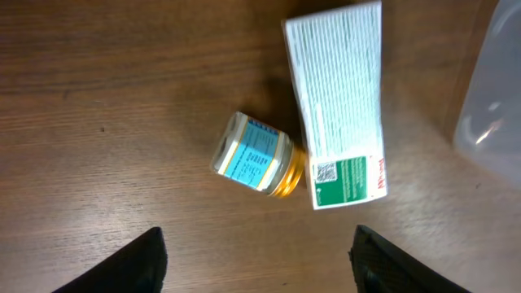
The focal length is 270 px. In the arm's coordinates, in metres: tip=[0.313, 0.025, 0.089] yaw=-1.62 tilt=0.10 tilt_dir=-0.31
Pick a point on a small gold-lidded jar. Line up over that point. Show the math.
Small gold-lidded jar: at (259, 159)
Going straight down, the gripper lands at: (257, 166)
Offset right in the picture ≈ 0.001 m
Offset up in the picture ≈ 0.005 m
Picture right, in the arm's axes = (cos(yaw), sin(yaw)) = (cos(-1.62), sin(-1.62)) = (-0.049, -0.999)
Picture up, in the arm's axes = (-sin(yaw), cos(yaw)) = (0.999, -0.049)
Move = offset right × picture right + offset up × picture up = 0.001 × (-0.049, -0.999) + 0.005 × (0.999, -0.049) = (0.005, -0.001) m
New position = tip + move = (0.313, 0.025) + (0.005, -0.001) = (0.318, 0.024) m
Length of the move = √(0.005² + (-0.001)²) = 0.005 m
Lined up already (within 0.02 m)? 0.005 < 0.02, so yes
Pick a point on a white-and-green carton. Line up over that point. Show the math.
White-and-green carton: at (334, 37)
Going straight down, the gripper lands at: (257, 166)
Offset right in the picture ≈ 0.041 m
Offset up in the picture ≈ 0.071 m
Picture right, in the arm's axes = (cos(yaw), sin(yaw)) = (cos(-1.62), sin(-1.62)) = (-0.049, -0.999)
Picture up, in the arm's axes = (-sin(yaw), cos(yaw)) = (0.999, -0.049)
Move = offset right × picture right + offset up × picture up = 0.041 × (-0.049, -0.999) + 0.071 × (0.999, -0.049) = (0.069, -0.044) m
New position = tip + move = (0.313, 0.025) + (0.069, -0.044) = (0.382, -0.019) m
Length of the move = √(0.069² + (-0.044)²) = 0.082 m
Lined up already (within 0.02 m)? 0.082 ≥ 0.02, so no
